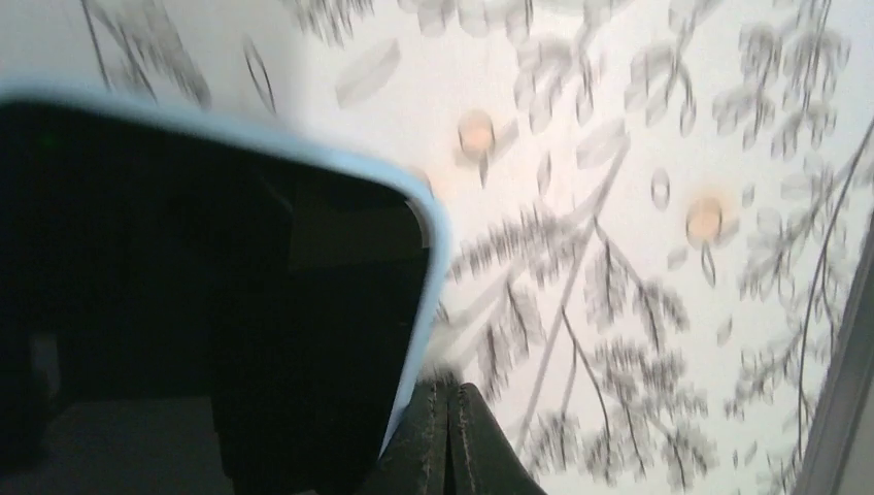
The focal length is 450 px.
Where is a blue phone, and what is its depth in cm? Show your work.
Location: (299, 231)
Endpoints: (166, 395), (237, 121)
Size in pixels = √((237 - 166)² + (395 - 121)²) = 283 px
True size ≈ 5.2 cm
Depth = focal length × true size / size in pixels = 450 × 5.2 / 283 = 8.3 cm
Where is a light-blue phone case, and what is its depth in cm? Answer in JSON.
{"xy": [229, 131], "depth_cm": 7.8}
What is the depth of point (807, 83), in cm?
9.5
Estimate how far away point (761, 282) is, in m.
0.104
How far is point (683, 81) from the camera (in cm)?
9.0
